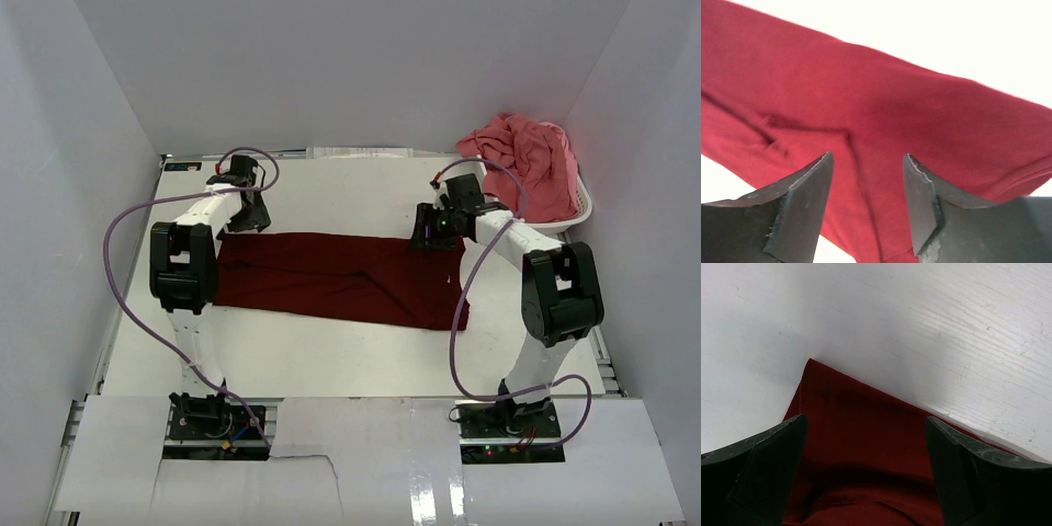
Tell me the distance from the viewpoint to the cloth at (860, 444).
about 7.3 inches
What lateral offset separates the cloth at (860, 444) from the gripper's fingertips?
0.2 inches to the left
